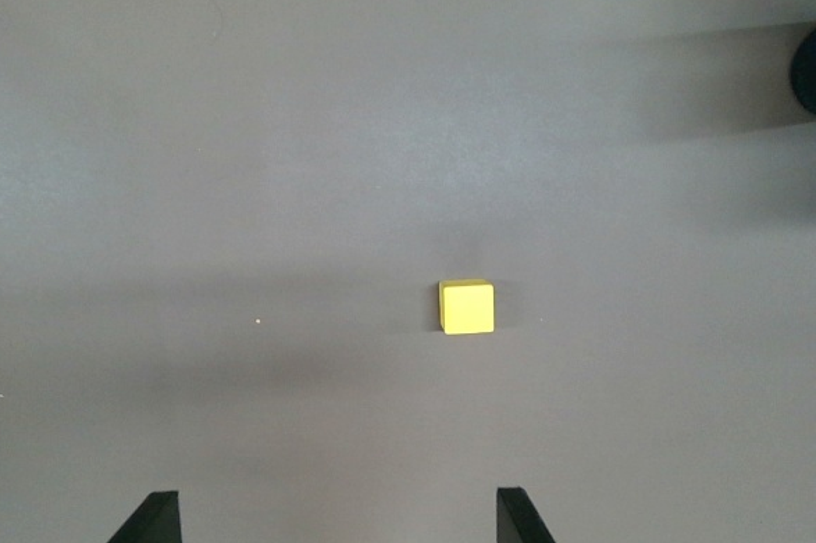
Q: lateral delta fingertips to the block
A: Right: 10.7 centimeters
Q: if the hand moves 90 centimeters straight ahead, does it still fall short of the block
(yes/no)
A: No
Q: Do the fingers need to come up or go down in the wrist cam's view to aim at the block?
A: Up
